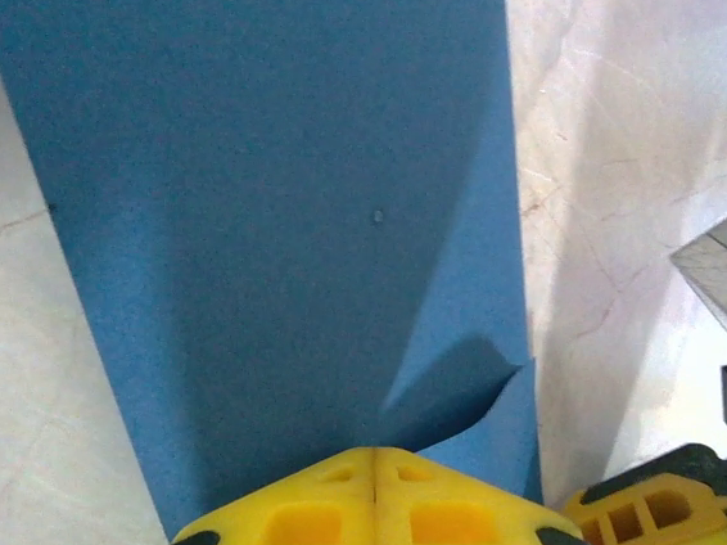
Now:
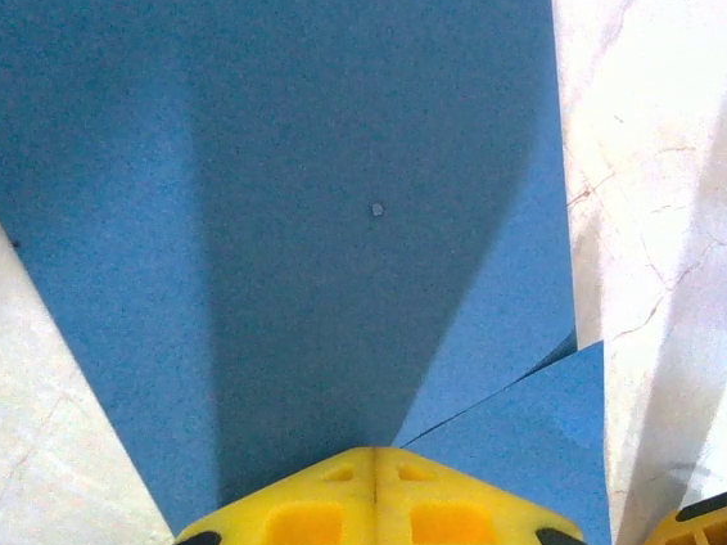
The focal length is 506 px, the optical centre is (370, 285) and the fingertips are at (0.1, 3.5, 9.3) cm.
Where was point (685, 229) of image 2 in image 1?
[632, 234]
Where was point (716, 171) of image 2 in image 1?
[658, 180]
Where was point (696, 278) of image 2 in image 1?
[646, 279]
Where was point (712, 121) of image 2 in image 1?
[651, 133]
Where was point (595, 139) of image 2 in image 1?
[541, 156]
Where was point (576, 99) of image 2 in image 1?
[521, 120]
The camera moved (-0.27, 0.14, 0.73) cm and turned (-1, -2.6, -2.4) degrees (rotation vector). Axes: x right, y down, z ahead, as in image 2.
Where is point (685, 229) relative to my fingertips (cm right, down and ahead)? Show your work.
Same point in image 1: (632, 234)
Lens distortion: small
Corrected for the turn = (632, 234) rotated by (1, 2.6, 2.4) degrees = (664, 235)
Shift in x = 664 - 685 = -21 px
Pixels from centre = 664 - 370 = 294 px
Depth = (focal length × move right - pixels from centre × move ahead) / shift = (506 × (-0.27) - 294 × 0.73) / (-21) = (-136.62 - 214.62) / (-21) = -351.24 / (-21) = 16.7 cm
Right of the camera = (x - centre x) × depth / focal length = (685 - 370) × 16.7 / 506 = 10.4 cm
Down from the camera = (y - centre y) × depth / focal length = (229 - 285) × 16.7 / 506 = -1.8 cm
Offset = (right, down, depth) - fingertips = (10.4, -1.8, 16.7) - (0.1, 3.5, 9.3) = (10.3, -5.3, 7.4) cm
If I closed now, would that point be between the fingertips? no
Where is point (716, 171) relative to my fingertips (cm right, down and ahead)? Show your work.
Same point in image 1: (658, 180)
Lens distortion: small
Corrected for the turn = (658, 180) rotated by (1, 2.6, 2.4) degrees = (695, 181)
Shift in x = 695 - 716 = -21 px
Pixels from centre = 695 - 370 = 325 px
Depth = (focal length × move right - pixels from centre × move ahead) / shift = (506 × (-0.27) - 325 × 0.73) / (-21) = (-136.62 - 237.25) / (-21) = -373.87 / (-21) = 17.8 cm
Right of the camera ≈ 12.3 cm
Down from the camera ≈ -4.1 cm
Offset = (right, down, depth) - fingertips = (12.3, -4.1, 17.8) - (0.1, 3.5, 9.3) = (12.2, -7.6, 8.5) cm
If I closed now, would that point be between the fingertips? no
